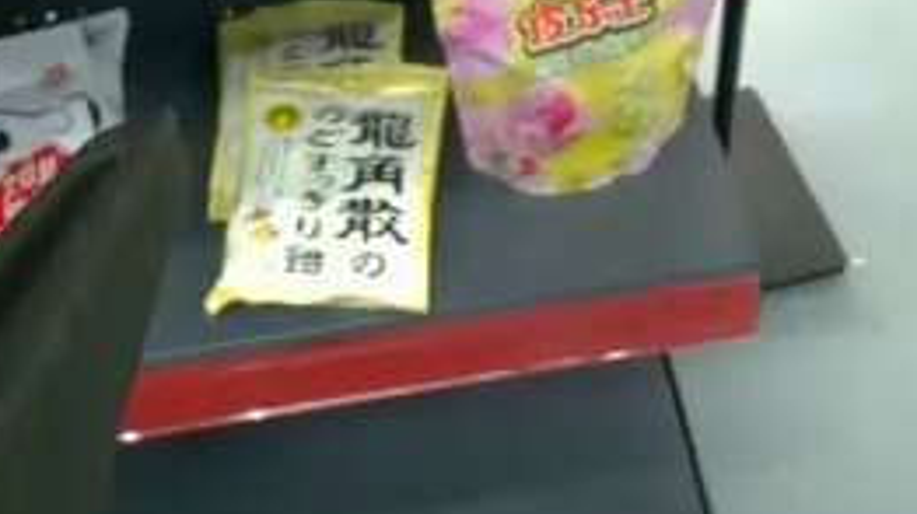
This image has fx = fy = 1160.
Compared to 27 centimetres, is the yellow packet @ (x=330, y=236) wider?
[A] No [B] Yes
Answer: A
